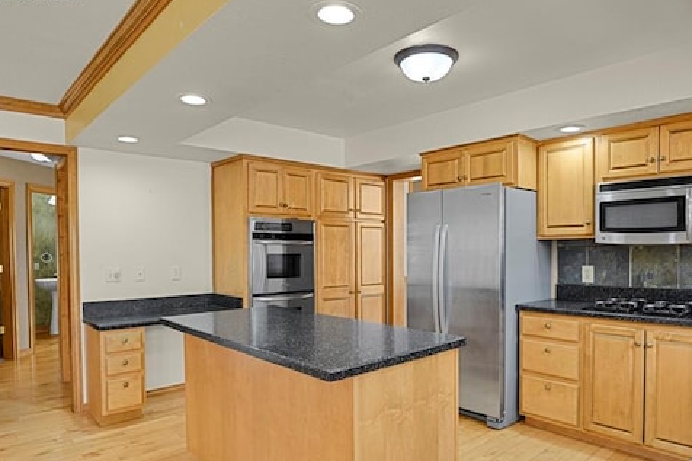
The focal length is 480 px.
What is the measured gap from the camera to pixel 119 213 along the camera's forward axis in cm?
421

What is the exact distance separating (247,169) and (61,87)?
1447 mm

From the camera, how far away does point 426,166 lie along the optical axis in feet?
13.8

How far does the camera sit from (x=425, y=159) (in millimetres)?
4198

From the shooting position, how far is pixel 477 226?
3.60m

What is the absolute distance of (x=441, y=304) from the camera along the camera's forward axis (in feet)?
12.5

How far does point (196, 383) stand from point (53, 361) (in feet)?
13.1

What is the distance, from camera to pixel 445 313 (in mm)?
3798

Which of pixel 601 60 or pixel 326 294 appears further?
pixel 326 294

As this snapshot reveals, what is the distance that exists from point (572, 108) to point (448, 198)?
1.09 m

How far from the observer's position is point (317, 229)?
472 cm

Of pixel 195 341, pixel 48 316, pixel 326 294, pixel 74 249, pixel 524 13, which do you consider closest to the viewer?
pixel 524 13

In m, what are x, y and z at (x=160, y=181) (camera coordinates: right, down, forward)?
(-1.67, -0.44, 4.45)

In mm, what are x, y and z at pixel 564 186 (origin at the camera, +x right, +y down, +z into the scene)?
(1651, -325, 3571)

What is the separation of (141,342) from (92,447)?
0.82 metres

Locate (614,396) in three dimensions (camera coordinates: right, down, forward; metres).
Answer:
(1.76, 1.09, 3.02)

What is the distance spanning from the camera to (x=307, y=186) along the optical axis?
15.4ft

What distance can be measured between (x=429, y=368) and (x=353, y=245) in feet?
9.88

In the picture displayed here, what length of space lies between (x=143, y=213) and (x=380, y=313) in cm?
258

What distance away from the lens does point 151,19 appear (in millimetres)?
2284

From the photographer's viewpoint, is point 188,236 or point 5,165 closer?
point 188,236

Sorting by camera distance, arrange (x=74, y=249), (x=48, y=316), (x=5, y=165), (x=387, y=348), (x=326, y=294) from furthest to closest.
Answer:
1. (x=48, y=316)
2. (x=5, y=165)
3. (x=326, y=294)
4. (x=74, y=249)
5. (x=387, y=348)

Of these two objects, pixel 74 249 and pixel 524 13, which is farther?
pixel 74 249
